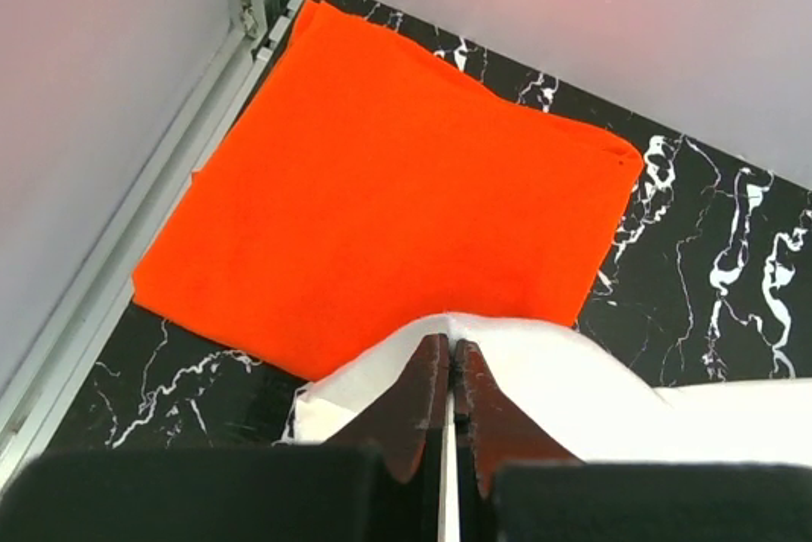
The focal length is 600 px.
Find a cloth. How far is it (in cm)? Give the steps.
Location: (376, 194)
Edges: (221, 148), (577, 313)
Apparent size = √((577 − 221)² + (313 − 148)²) = 392 px
True size ≈ 22.3 cm
Depth = focal length × true size ÷ apparent size = 600 × 22.3 ÷ 392 = 34.1 cm
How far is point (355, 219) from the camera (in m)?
0.333
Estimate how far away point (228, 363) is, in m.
0.319
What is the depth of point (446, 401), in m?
0.106
